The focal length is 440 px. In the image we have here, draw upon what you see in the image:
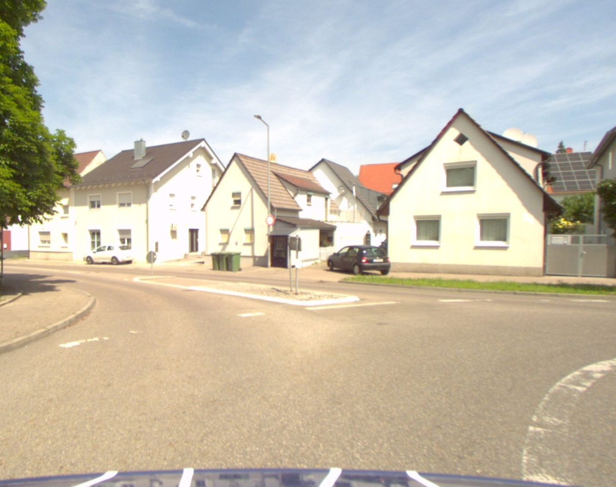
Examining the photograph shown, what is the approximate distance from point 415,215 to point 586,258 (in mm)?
6596

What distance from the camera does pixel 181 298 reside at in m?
13.0

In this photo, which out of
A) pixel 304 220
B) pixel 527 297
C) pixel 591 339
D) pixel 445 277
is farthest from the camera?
pixel 304 220

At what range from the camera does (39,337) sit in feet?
21.0

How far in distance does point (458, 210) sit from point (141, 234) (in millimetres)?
20004

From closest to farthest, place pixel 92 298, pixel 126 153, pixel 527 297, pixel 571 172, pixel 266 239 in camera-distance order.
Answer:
pixel 92 298 < pixel 527 297 < pixel 266 239 < pixel 126 153 < pixel 571 172

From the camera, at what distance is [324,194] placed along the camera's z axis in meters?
33.5

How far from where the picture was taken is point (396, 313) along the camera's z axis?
38.1 feet

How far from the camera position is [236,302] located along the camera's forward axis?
12.6 meters

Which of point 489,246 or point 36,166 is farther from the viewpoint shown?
point 489,246

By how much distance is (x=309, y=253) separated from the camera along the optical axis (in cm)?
2759

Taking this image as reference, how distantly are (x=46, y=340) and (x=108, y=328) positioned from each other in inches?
63.1

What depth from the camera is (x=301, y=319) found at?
10134mm

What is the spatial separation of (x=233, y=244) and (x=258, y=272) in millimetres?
5202

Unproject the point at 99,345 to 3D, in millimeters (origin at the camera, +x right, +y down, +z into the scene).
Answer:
(-3503, 1715, 6672)

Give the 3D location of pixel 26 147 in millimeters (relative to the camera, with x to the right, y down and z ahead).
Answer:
(-6990, -2435, 9511)

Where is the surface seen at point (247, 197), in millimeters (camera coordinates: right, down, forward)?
(-4010, -2898, 27219)

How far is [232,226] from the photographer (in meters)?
27.7

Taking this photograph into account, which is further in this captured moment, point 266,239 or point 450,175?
point 266,239

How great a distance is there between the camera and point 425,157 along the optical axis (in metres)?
23.2

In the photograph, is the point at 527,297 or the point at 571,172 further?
the point at 571,172

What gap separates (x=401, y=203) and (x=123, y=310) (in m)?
16.7

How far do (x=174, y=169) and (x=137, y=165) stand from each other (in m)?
3.38
